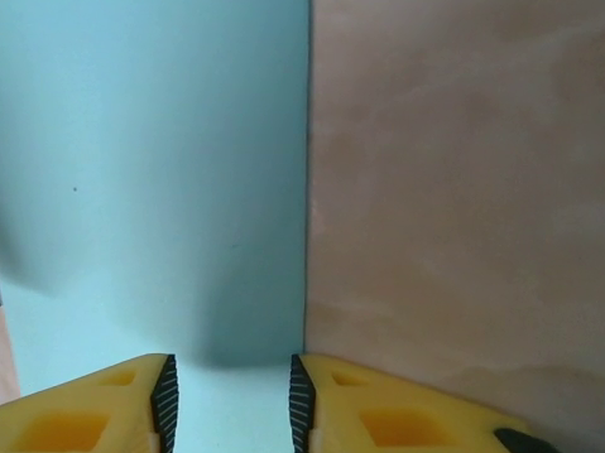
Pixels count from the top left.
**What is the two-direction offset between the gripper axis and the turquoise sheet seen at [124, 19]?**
left by 21 mm, then up by 60 mm

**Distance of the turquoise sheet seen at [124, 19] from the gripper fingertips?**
about 72 mm

